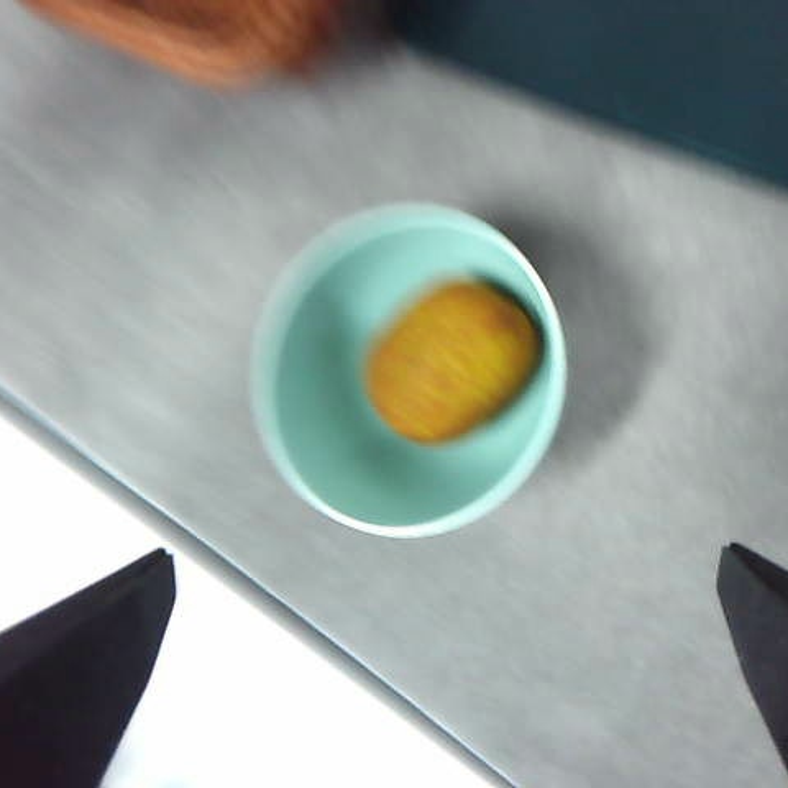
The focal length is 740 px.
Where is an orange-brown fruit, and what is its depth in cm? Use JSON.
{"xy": [452, 361], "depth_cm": 27.3}
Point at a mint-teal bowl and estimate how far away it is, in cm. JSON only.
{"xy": [312, 411], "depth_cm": 30.5}
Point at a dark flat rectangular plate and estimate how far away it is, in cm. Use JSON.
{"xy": [698, 82], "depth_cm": 29.1}
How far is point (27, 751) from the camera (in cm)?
8.7
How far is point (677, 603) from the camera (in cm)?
27.9
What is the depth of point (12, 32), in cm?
43.2
